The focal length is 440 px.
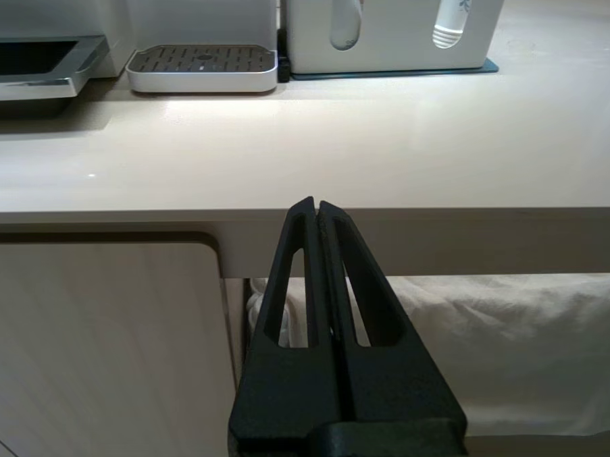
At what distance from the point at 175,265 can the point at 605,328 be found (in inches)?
27.62

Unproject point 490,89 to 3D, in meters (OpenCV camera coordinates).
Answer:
(0.239, -0.181, 0.588)

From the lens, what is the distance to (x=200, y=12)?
570mm

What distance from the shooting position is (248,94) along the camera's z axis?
55.3 cm

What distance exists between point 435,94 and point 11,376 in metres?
0.660

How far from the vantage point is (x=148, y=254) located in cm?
41.0

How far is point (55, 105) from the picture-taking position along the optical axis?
19.52 inches

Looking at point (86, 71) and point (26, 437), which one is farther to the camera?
point (26, 437)

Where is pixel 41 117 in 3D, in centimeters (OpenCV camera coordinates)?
(-30.7, -12.9, 49.4)

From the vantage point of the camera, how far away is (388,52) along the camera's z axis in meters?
0.592

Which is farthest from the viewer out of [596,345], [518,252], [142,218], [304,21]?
[596,345]

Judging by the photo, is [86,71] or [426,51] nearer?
[86,71]

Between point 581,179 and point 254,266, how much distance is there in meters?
0.334

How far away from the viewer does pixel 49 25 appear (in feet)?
1.686

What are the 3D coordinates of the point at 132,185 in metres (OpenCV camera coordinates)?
(-0.164, -0.040, 0.407)

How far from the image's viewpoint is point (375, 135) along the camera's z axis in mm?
493

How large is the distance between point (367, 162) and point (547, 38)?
506mm

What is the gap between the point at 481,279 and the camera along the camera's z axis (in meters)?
0.751

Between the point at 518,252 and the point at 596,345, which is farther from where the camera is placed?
the point at 596,345

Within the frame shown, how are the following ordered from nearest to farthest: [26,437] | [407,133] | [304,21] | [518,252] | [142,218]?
1. [142,218]
2. [518,252]
3. [407,133]
4. [304,21]
5. [26,437]

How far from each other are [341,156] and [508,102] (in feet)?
0.831

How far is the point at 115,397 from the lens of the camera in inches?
23.66

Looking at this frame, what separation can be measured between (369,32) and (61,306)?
0.493m
